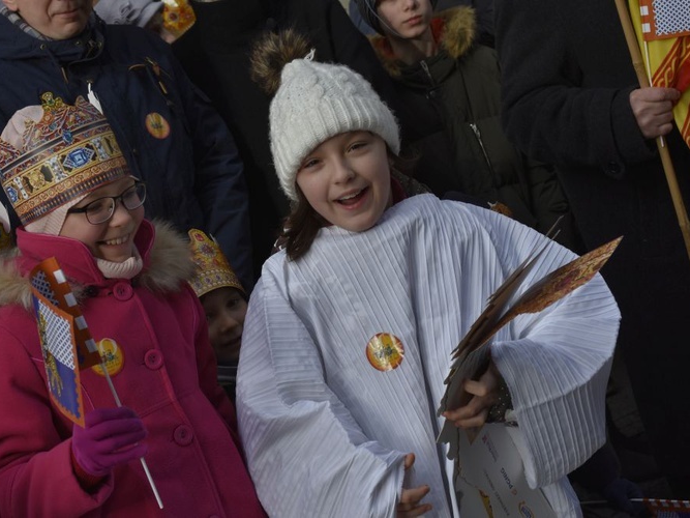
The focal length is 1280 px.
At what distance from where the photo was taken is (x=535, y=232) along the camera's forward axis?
3.85 metres

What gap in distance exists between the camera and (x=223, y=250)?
4.88 metres

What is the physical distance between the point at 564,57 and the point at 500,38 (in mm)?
281

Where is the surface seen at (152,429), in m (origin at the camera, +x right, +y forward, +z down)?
(-0.53, 3.53, 0.47)

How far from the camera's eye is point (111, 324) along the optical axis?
3564 millimetres

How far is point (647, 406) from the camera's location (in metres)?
4.89

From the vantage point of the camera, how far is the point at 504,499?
3.49m

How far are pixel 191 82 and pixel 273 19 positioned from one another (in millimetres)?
450

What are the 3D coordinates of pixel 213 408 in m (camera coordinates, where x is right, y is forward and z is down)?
(-0.38, 3.72, 0.44)

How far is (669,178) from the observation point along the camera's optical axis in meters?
4.50

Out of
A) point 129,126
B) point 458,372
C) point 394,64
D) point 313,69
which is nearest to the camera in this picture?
point 458,372

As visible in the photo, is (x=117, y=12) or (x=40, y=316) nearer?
(x=40, y=316)

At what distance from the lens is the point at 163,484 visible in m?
3.49

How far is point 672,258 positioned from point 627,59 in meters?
0.76

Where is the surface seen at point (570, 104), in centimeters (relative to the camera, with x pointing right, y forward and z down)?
(83, 472, -57)

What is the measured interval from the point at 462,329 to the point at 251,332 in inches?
23.9

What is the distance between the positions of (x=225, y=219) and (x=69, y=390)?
5.97 feet

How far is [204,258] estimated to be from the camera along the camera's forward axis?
4617 mm

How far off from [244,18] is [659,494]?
8.94 ft

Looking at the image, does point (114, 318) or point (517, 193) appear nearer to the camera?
point (114, 318)

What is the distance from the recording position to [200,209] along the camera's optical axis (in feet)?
16.2

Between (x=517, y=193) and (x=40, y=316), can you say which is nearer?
(x=40, y=316)

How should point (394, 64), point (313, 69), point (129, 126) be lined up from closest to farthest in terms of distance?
point (313, 69)
point (129, 126)
point (394, 64)
